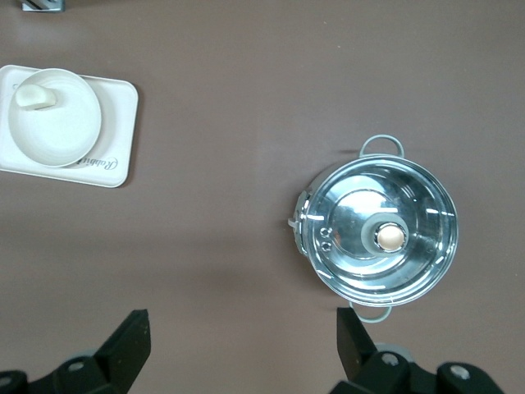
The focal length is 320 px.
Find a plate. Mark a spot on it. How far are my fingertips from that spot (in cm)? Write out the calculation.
Where the fingertips would meet: at (243, 313), depth ≈ 16.4 cm
Plate: at (55, 135), depth ≈ 66.2 cm
Forward = object depth - fingertip depth = 66.2 - 16.4 = 49.8 cm
Right of the fingertips ≈ -42.9 cm
Down from the fingertips ≈ -19.1 cm
Distance = √(forward² + right² + down²) = √(49.8² + (-42.9)² + (-19.1)²) = 68.4 cm
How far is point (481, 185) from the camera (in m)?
0.62
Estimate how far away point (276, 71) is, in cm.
63.4
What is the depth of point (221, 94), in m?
0.64
